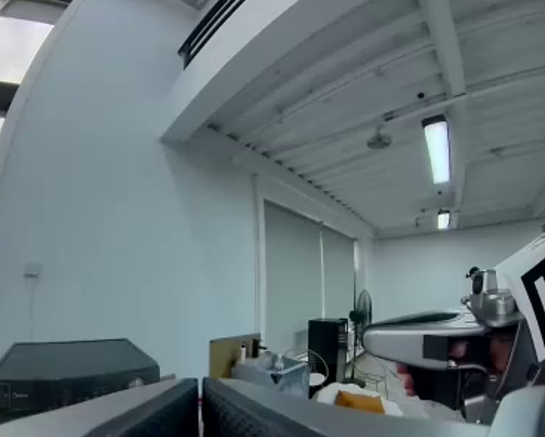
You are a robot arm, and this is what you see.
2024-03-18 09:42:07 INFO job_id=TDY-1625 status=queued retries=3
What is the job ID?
The job ID is TDY-1625.
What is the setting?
An indoor room with white walls and a high ceiling.
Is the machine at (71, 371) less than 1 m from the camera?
Yes.
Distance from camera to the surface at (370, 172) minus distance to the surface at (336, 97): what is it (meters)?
1.27
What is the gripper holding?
Nothing that can be seen.
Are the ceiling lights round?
No, they're long and rectangular.
